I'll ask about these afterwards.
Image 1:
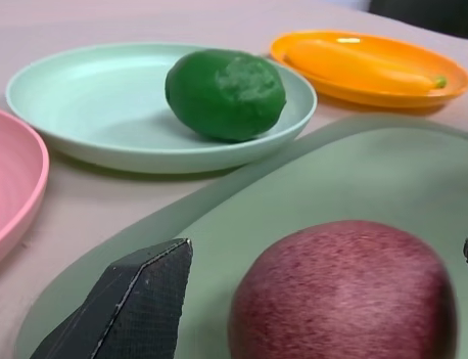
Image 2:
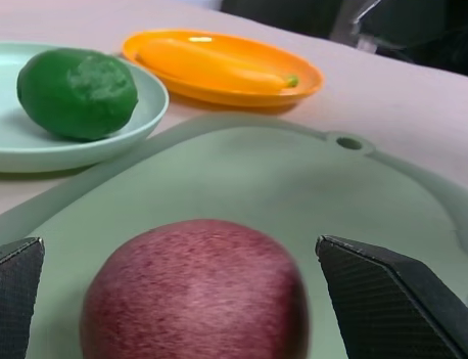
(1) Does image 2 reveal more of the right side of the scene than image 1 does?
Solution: yes
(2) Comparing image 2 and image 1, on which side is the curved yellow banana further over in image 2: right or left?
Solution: left
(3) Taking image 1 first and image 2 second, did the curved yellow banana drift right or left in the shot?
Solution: left
